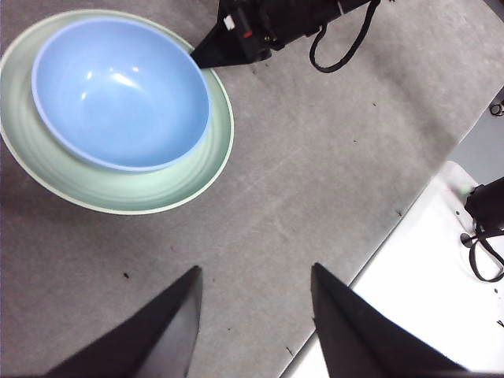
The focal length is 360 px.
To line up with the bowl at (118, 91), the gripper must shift left.
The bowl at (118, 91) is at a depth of 13.4 inches.
